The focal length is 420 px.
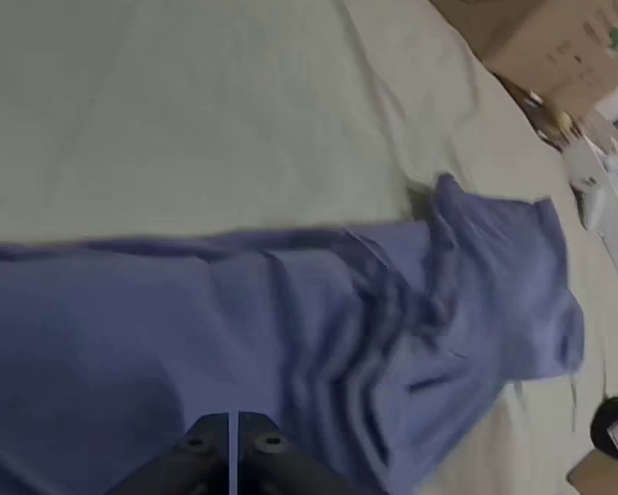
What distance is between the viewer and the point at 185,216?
19.2 centimetres

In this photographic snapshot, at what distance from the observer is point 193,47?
256 mm

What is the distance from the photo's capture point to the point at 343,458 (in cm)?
17.2

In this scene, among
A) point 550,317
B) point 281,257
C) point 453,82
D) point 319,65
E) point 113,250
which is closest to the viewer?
point 113,250

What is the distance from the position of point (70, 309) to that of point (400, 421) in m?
0.159

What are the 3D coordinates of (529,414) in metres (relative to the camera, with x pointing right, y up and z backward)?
(0.173, -0.126, -0.287)

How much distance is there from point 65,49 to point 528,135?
0.675 m

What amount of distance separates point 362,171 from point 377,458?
0.609 ft

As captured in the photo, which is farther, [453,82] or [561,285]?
[453,82]

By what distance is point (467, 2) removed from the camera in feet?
2.377

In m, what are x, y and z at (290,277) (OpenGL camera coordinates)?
(-0.008, -0.014, -0.193)

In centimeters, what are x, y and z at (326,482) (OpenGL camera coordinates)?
(0.5, -4.7, -7.7)

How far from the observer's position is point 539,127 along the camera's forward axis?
0.708 meters

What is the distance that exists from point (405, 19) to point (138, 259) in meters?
0.563

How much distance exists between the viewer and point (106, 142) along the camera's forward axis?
186 mm

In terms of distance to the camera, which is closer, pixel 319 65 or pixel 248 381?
pixel 248 381

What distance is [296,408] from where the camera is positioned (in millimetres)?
174

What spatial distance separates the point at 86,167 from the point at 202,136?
0.231 ft

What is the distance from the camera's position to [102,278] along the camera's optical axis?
0.486 feet

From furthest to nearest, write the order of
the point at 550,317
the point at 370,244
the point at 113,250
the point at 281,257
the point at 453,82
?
1. the point at 453,82
2. the point at 550,317
3. the point at 370,244
4. the point at 281,257
5. the point at 113,250

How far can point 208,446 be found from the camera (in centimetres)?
8.8

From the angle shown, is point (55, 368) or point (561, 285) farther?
point (561, 285)

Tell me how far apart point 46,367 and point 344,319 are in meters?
0.132
